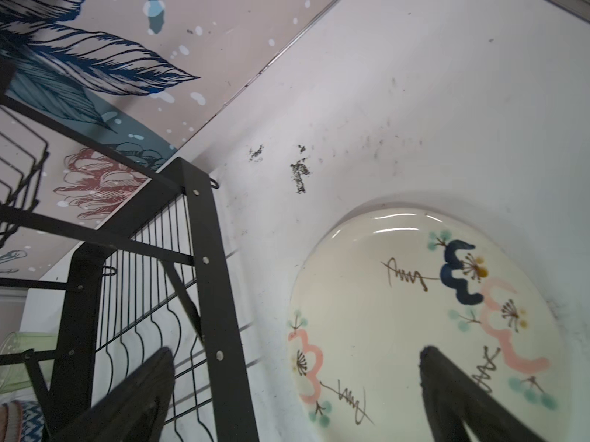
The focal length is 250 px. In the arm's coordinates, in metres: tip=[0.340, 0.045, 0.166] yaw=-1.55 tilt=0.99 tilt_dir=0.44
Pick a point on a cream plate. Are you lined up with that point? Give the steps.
Cream plate: pixel (405, 283)
Spot straight below the gripper: (386, 342)
Offset right in the image ≈ 0.023 m
Offset up in the image ≈ 0.044 m
Image right, in the arm's axes = (cos(yaw), sin(yaw)) = (cos(-1.55), sin(-1.55)) = (0.021, -1.000)
Image up, in the arm's axes = (-sin(yaw), cos(yaw)) = (1.000, 0.021)
Move = offset right × image right + offset up × image up = 0.023 × (0.021, -1.000) + 0.044 × (1.000, 0.021) = (0.044, -0.022) m
Target = tip + move = (0.340, 0.045) + (0.044, -0.022) = (0.384, 0.023) m
Length of the move = √(0.044² + (-0.022)²) = 0.049 m
Lined up (within 0.02 m)? 0.049 ≥ 0.02, so no
